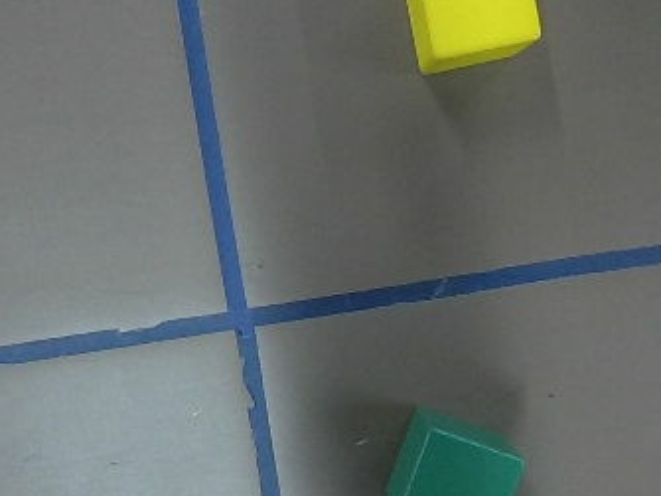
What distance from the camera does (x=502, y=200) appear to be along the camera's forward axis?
0.474 meters

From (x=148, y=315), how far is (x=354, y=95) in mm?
153

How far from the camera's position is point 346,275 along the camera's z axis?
47.2 cm

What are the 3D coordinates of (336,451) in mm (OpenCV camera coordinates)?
(3, 107, 476)

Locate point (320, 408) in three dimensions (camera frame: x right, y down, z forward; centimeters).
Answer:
(-0.5, 8.4, 47.4)

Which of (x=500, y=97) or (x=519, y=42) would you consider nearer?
(x=519, y=42)

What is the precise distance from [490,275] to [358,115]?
0.107 meters

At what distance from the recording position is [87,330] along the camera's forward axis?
468 millimetres

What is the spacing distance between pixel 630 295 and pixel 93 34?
304mm

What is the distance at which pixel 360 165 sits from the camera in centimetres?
47.0

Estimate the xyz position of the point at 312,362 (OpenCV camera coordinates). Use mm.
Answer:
(-9, 60, 473)

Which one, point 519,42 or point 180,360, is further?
point 180,360

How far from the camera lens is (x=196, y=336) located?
47.0cm

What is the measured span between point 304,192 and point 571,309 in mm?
152

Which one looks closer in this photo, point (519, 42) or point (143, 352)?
point (519, 42)

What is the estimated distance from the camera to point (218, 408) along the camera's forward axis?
0.472 m

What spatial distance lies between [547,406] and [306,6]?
24.0cm

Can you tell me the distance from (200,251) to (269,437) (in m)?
0.104

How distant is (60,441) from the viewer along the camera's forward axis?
46.9 centimetres

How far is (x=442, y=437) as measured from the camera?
433mm

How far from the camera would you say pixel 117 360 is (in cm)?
46.9
